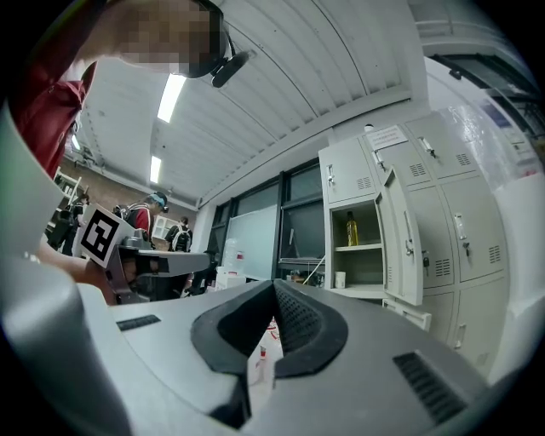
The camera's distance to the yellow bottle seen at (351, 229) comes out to 2.1 feet.
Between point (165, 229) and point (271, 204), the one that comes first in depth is point (271, 204).
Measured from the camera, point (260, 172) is 7.6 feet away.
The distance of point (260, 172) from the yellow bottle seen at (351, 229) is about 6.7 feet.
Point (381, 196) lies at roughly 1.6 feet from the camera.
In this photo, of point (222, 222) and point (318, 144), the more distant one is point (222, 222).
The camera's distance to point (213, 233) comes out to 11.7 feet.
